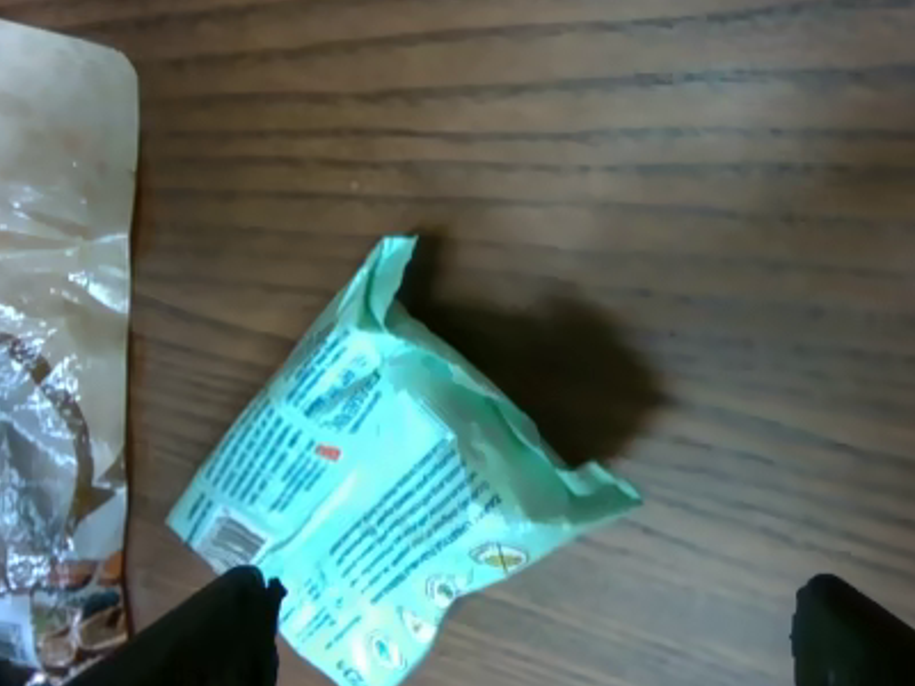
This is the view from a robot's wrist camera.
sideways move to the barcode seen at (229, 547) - left by 3.4 inches
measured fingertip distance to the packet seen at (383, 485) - 3.0 inches
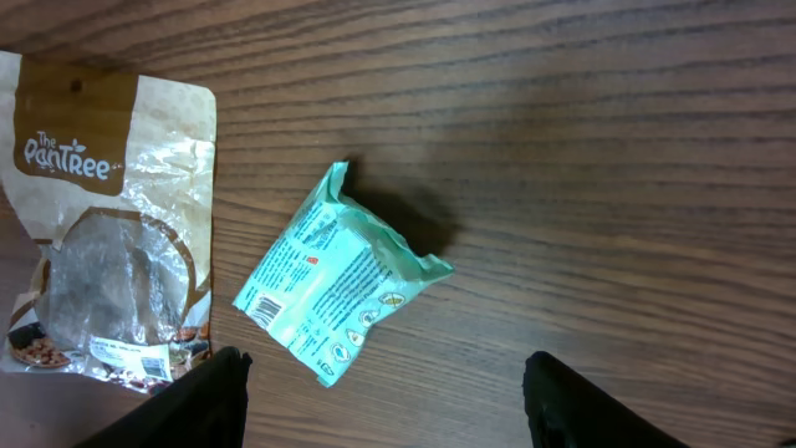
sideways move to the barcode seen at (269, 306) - left by 2.8 inches
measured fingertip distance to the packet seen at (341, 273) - 4.1 inches
